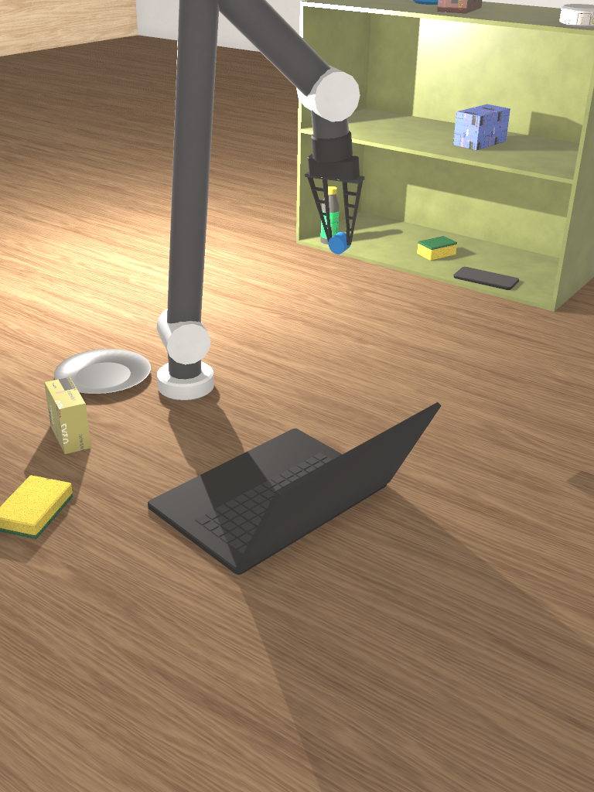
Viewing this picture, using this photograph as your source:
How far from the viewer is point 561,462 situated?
1484 millimetres

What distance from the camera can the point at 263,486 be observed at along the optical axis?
1.389m

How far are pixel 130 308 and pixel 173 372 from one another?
1.349 feet

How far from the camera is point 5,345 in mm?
1823

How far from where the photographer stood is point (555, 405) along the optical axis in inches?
64.86

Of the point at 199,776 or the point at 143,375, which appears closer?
the point at 199,776

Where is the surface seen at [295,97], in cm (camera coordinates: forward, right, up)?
(397.8, -0.9, 133.3)

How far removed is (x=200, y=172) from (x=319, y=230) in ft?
3.268

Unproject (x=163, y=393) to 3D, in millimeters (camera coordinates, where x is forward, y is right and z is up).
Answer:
(1647, -247, 5)

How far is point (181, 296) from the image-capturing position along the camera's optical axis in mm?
1561

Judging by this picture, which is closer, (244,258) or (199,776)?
(199,776)

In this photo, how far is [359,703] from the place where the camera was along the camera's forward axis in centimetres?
104.1

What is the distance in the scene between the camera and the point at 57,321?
6.320 feet

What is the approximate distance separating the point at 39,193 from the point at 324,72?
4.928 feet

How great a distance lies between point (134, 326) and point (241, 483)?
64.6 cm

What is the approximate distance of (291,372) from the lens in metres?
1.743

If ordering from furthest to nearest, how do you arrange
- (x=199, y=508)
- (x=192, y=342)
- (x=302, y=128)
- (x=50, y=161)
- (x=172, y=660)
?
(x=50, y=161) → (x=302, y=128) → (x=192, y=342) → (x=199, y=508) → (x=172, y=660)
